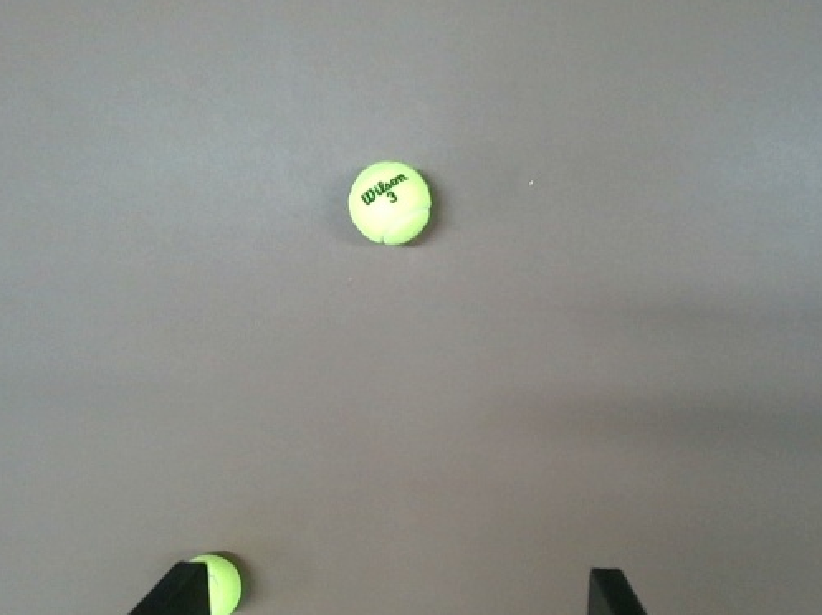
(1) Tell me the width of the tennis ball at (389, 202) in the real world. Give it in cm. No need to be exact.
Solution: 7 centimeters.
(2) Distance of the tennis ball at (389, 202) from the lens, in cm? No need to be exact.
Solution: 52 centimeters.
